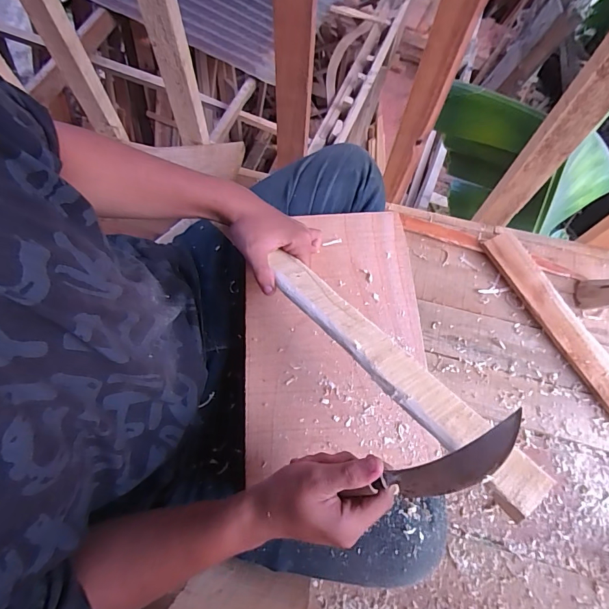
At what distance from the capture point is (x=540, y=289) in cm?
71.3

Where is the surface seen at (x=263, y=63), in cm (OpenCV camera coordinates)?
(-20.1, -117.1, 195.0)

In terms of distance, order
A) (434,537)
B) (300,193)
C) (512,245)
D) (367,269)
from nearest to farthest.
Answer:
(434,537) → (367,269) → (300,193) → (512,245)

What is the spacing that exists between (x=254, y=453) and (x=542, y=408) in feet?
1.65

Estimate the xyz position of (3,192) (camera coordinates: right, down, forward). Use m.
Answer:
(-0.174, -0.065, 0.232)

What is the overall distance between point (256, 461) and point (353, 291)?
22.1cm

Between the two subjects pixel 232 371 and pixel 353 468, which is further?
pixel 232 371

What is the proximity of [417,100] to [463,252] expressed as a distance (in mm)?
299

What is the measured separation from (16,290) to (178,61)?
0.56m

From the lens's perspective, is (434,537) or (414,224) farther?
(414,224)

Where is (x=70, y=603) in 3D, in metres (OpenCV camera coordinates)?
(-0.183, 0.234, 0.314)

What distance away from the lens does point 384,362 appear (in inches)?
13.22

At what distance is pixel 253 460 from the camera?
42.1cm

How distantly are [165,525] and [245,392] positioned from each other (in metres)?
0.15

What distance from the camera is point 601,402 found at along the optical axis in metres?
0.66

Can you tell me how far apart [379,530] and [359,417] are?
0.362ft

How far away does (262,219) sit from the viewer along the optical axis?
43.4 centimetres

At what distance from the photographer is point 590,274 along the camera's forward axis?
75.6 centimetres

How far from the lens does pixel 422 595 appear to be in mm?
563

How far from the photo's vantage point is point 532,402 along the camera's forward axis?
66.3 cm

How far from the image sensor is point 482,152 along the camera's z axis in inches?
41.15

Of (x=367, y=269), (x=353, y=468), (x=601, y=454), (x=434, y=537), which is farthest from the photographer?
(x=601, y=454)
